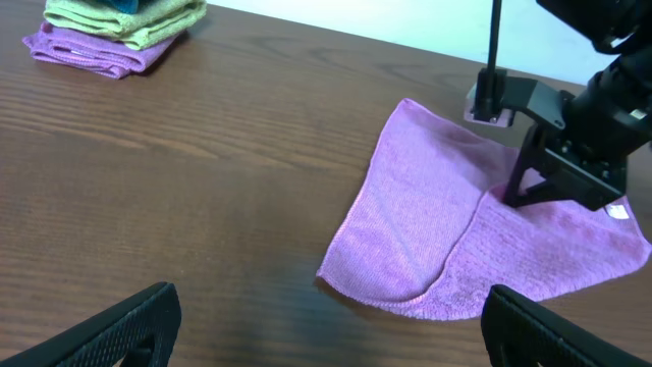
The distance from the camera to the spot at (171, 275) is 23 cm.
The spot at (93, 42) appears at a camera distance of 34 cm.
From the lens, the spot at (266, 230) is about 27 cm away.
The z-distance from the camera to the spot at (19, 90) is 31 cm.
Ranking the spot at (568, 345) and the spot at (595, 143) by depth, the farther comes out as the spot at (595, 143).
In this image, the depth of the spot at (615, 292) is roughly 30 cm.
